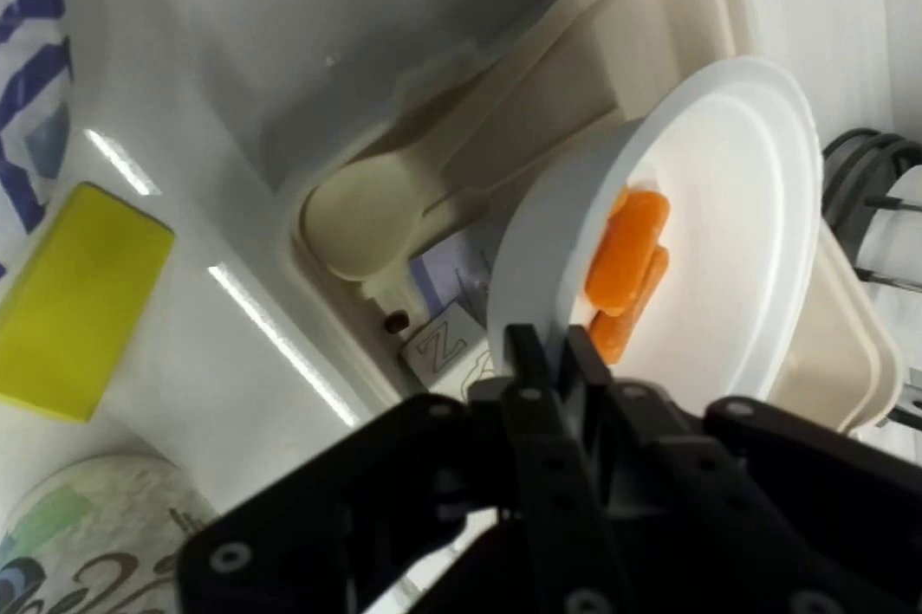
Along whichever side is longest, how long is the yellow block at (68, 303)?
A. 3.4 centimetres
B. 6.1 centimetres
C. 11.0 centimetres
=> B.
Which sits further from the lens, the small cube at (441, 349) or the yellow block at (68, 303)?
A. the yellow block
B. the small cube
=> B.
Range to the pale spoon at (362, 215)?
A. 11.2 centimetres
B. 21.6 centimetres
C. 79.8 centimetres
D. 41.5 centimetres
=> B.
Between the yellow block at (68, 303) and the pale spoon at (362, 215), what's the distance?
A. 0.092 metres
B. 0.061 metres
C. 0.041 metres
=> A.
